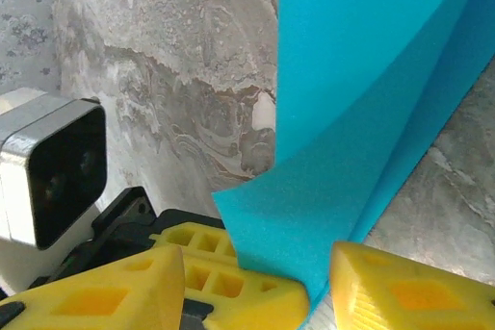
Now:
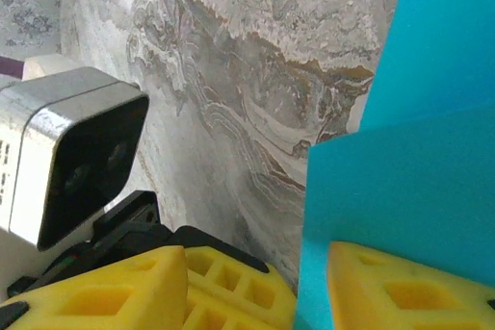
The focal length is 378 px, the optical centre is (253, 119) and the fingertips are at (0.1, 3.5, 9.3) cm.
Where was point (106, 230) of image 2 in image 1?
[103, 227]
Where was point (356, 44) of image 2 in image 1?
[248, 72]
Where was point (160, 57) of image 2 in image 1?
[140, 111]
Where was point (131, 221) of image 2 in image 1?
[124, 216]
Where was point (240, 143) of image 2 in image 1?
[199, 159]
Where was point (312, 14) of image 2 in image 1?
[224, 59]
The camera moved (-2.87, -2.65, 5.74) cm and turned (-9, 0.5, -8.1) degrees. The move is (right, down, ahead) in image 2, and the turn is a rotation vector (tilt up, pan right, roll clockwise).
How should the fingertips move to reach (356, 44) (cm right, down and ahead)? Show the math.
Match in image 1: (248, 72)
Lens distortion: small
Without the rotation = (248, 72) rotated by (9, -0.5, 8.1) degrees = (256, 10)
Disparity in x = 256 - 356 = -100 px
Pixels from centre = 256 - 253 = 3 px
Depth = (focal length * move right - pixels from centre * move ahead) / disparity = (378 * (-2.87) - 3 * 5.74) / (-100) = (-1084.86 - 17.22) / (-100) = -1102.08 / (-100) = 11.0 cm
Right of the camera = (x - centre x) * depth / focal length = (356 - 253) * 11.0 / 378 = 3.0 cm
Down from the camera = (y - centre y) * depth / focal length = (44 - 119) * 11.0 / 378 = -2.2 cm
From the fingertips = (right, down, depth) - fingertips = (3.0, -2.2, 11.0) - (0.1, 3.5, 9.3) = (2.9, -5.7, 1.7) cm
Between the fingers? no
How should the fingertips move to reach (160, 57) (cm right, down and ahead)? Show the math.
Match in image 1: (140, 111)
Lens distortion: small
Without the rotation = (140, 111) rotated by (9, -0.5, 8.1) degrees = (141, 34)
Disparity in y = 34 - 57 = -23 px
Pixels from centre = 34 - 119 = -85 px
Depth = (focal length * move down - pixels from centre * move ahead) / disparity = (378 * (-2.65) - (-85) * 5.74) / (-23) = (-1001.7 - (-487.9)) / (-23) = -513.8 / (-23) = 22.3 cm
Right of the camera = (x - centre x) * depth / focal length = (160 - 253) * 22.3 / 378 = -5.5 cm
Down from the camera = (y - centre y) * depth / focal length = (57 - 119) * 22.3 / 378 = -3.7 cm
From the fingertips = (right, down, depth) - fingertips = (-5.5, -3.7, 22.3) - (0.1, 3.5, 9.3) = (-5.6, -7.2, 13.0) cm
Between the fingers? no
